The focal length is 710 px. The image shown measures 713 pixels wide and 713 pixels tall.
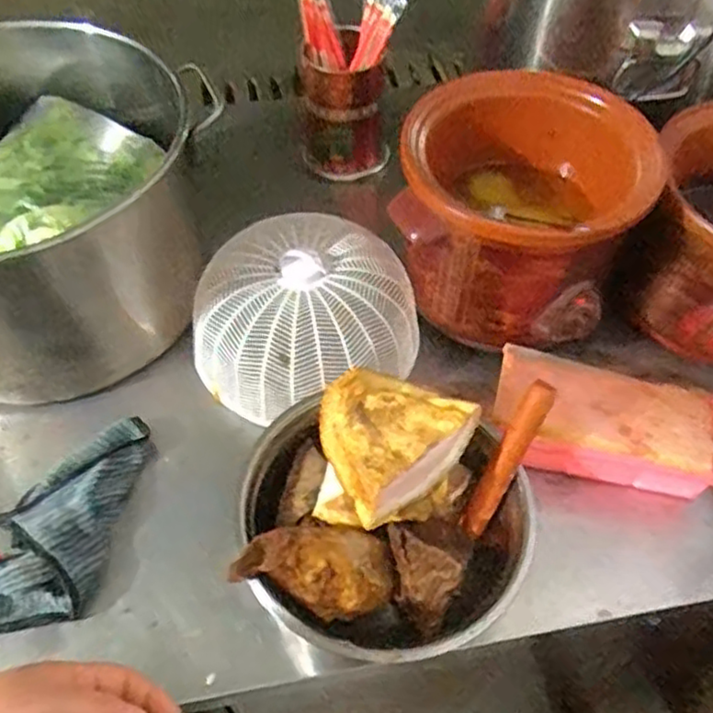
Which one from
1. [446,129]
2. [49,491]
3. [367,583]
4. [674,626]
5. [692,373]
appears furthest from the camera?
[674,626]

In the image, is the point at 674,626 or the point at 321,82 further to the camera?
the point at 674,626

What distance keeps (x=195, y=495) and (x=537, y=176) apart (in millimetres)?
484

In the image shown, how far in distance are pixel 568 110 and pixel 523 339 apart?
0.24m

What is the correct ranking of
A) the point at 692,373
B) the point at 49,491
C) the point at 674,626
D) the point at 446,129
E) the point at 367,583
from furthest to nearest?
1. the point at 674,626
2. the point at 692,373
3. the point at 446,129
4. the point at 49,491
5. the point at 367,583

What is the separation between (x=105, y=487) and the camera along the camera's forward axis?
64.8cm

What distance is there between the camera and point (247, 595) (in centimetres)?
61.0

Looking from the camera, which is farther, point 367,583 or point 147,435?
point 147,435

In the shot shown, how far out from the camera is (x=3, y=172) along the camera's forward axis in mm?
662

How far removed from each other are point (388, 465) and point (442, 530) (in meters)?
0.09

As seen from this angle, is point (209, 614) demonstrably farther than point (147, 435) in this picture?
No

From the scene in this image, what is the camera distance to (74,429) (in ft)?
2.31

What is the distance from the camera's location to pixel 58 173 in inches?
26.49

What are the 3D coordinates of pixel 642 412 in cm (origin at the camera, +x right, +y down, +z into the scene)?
(26.2, 5.1, 64.8)

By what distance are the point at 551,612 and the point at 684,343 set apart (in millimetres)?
317

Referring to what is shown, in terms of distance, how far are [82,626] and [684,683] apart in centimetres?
100.4

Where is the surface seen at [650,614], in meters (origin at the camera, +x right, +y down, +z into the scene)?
(0.254, 0.223, 0.614)

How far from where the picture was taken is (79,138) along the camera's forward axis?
27.71 inches

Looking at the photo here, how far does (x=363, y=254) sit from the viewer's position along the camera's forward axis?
2.353ft

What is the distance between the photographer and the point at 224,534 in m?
0.64

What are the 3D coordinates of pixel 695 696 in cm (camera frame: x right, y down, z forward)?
(55.0, 55.1, 115.0)

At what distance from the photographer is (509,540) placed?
59.5 centimetres

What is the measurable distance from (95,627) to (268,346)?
0.28 metres
